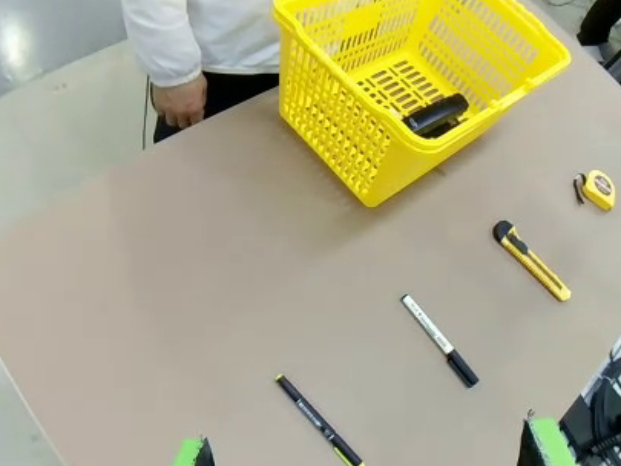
Which has the lower depth value, the point at (307, 82) or the basket at (414, 68)? -> the point at (307, 82)
Give me the depth of the point at (614, 367). Roughly is fine. Spell it out. -> thirty-four inches
Tell me which of the point at (362, 420) and the point at (324, 193) is more distant from the lens. -> the point at (324, 193)
How far off is the point at (353, 157) from the basket at (414, 68)? Roughly is fine. Spell it out. -> twelve inches
How far is the point at (431, 328) away from the point at (324, 193)? Roughly is fine. Spell it out. -> nine inches
Is the point at (210, 250) less than 16 inches from the camera? -> no
From this vantage point, how far off is the point at (431, 328)? Roughly is fine. Spell it out. -> twenty-five inches
